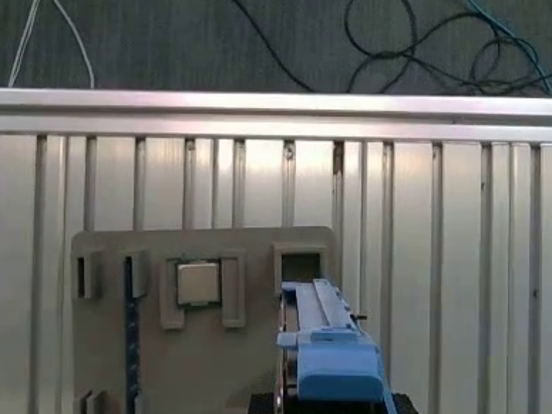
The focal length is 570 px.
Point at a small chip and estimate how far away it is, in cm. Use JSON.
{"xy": [195, 283], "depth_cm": 43.2}
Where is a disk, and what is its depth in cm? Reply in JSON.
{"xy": [320, 313], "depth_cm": 18.1}
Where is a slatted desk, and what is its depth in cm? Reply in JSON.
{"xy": [549, 283], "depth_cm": 45.3}
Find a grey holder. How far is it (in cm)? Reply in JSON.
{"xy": [110, 246], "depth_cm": 44.2}
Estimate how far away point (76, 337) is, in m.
0.440
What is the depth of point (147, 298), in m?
0.440
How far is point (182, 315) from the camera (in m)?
0.434
